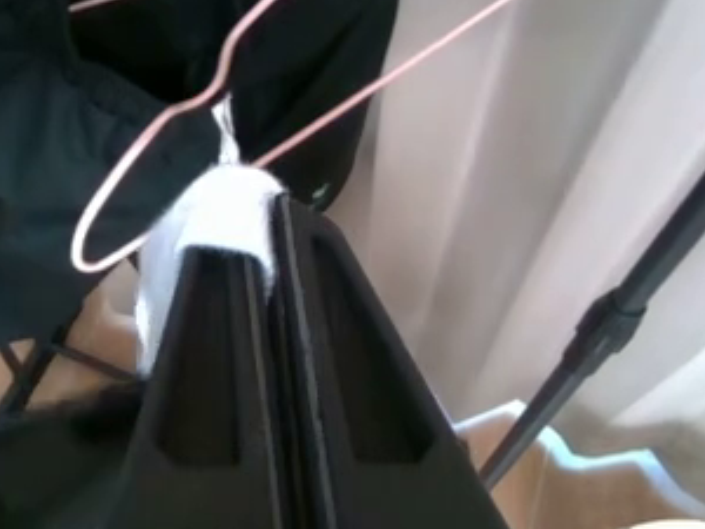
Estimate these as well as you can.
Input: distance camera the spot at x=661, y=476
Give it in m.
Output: 1.35
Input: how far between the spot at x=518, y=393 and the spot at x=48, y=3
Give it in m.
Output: 1.07
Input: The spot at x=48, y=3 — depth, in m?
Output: 0.43
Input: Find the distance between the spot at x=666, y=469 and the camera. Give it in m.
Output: 1.35
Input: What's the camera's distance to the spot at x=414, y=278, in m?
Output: 1.14
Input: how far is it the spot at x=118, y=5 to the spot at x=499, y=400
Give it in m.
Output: 1.01
